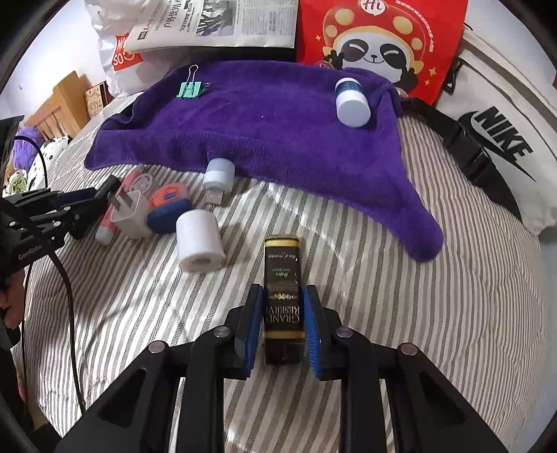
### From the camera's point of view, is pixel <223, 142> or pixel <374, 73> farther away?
pixel <374, 73>

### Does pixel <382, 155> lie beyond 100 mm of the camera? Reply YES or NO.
YES

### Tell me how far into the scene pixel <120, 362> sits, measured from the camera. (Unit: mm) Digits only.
98

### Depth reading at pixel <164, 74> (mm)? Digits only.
286

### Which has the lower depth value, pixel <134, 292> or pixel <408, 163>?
pixel <134, 292>

